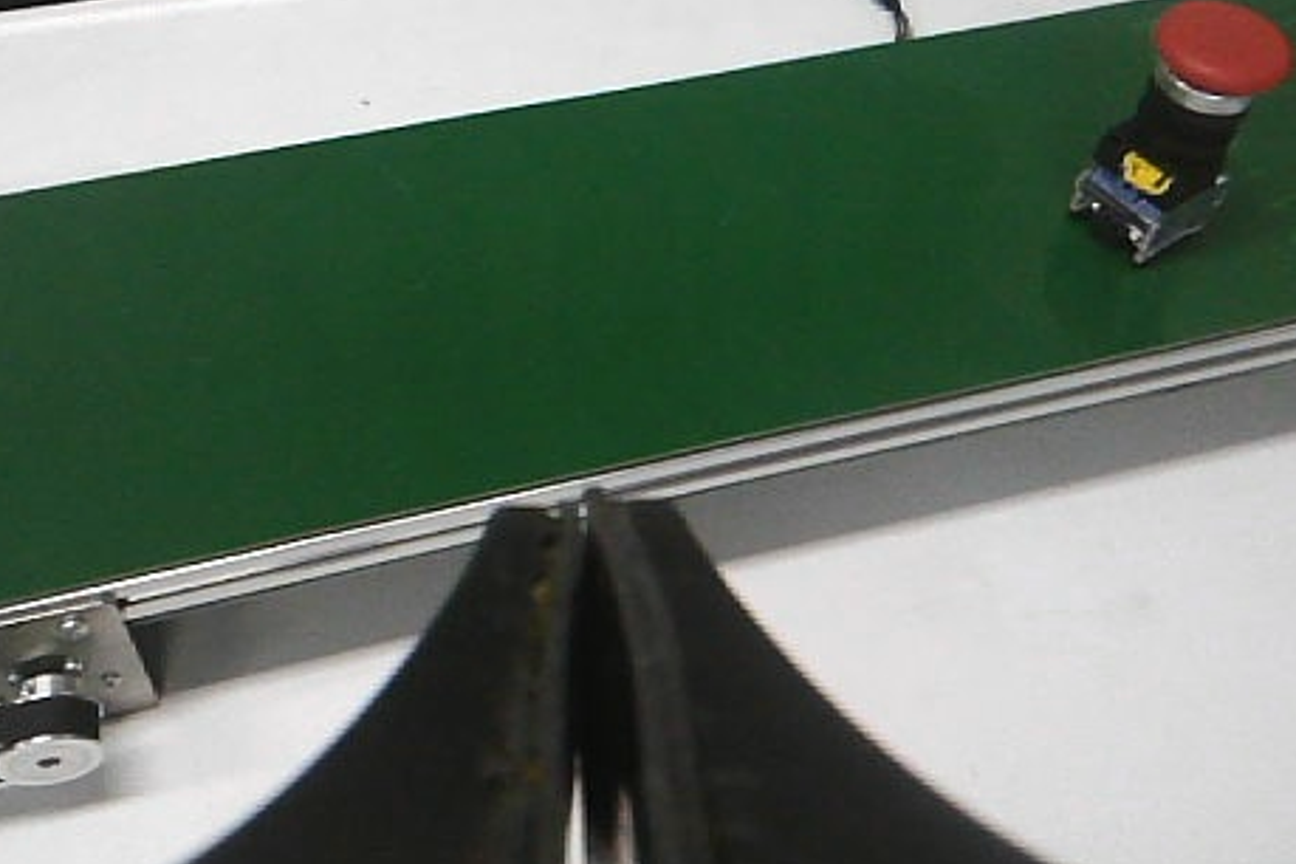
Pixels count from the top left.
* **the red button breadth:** 35 mm.
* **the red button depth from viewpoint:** 387 mm.
